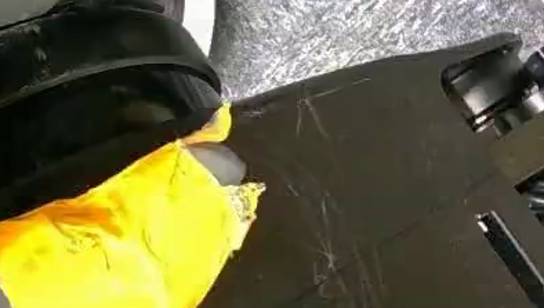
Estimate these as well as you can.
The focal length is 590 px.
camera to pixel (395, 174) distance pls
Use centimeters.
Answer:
11.7 centimeters.
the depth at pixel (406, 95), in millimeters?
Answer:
126 millimeters.
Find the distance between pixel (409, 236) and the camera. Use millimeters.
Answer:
112 millimeters.
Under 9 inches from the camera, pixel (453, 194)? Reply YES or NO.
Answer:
YES.
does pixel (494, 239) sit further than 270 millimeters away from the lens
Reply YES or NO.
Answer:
NO.
